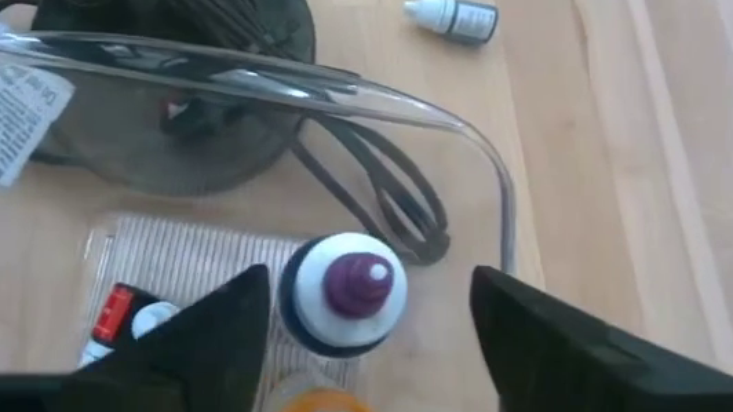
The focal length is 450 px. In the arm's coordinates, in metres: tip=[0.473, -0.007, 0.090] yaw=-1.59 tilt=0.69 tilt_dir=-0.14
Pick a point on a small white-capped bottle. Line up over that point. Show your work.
Small white-capped bottle: pixel (460, 18)
Where the gripper would land: (365, 298)
Error right in the image ≈ 0.068 m
Error up in the image ≈ 0.155 m
Image right, in the arm's axes = (cos(yaw), sin(yaw)) = (cos(-1.59), sin(-1.59)) = (-0.019, -1.000)
Image up, in the arm's axes = (-sin(yaw), cos(yaw)) = (1.000, -0.019)
Move = error right × image right + error up × image up = 0.068 × (-0.019, -1.000) + 0.155 × (1.000, -0.019) = (0.154, -0.071) m
New position = tip + move = (0.473, -0.007) + (0.154, -0.071) = (0.627, -0.078) m
Length of the move = √(0.154² + (-0.071)²) = 0.170 m
Lined up to begin with (within 0.02 m)? 0.170 ≥ 0.02, so no
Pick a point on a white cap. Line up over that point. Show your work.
White cap: pixel (152, 310)
Where the gripper would land: (365, 298)
Error right in the image ≈ -0.066 m
Error up in the image ≈ 0.004 m
Image right, in the arm's axes = (cos(yaw), sin(yaw)) = (cos(-1.59), sin(-1.59)) = (-0.019, -1.000)
Image up, in the arm's axes = (-sin(yaw), cos(yaw)) = (1.000, -0.019)
Move = error right × image right + error up × image up = -0.066 × (-0.019, -1.000) + 0.004 × (1.000, -0.019) = (0.005, 0.066) m
New position = tip + move = (0.473, -0.007) + (0.005, 0.066) = (0.478, 0.059) m
Length of the move = √(0.005² + 0.066²) = 0.066 m
Lined up to begin with (within 0.02 m)? 0.066 ≥ 0.02, so no
